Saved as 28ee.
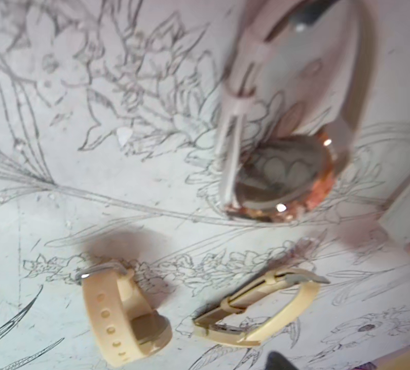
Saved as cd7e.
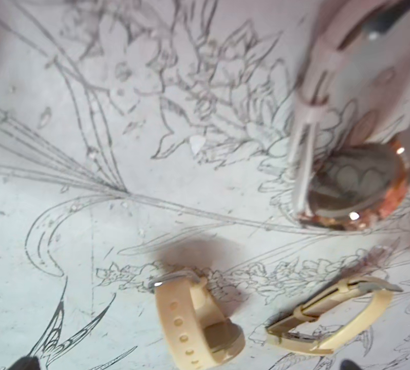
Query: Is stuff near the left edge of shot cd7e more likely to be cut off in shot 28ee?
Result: yes
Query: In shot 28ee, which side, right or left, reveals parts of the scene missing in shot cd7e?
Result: right
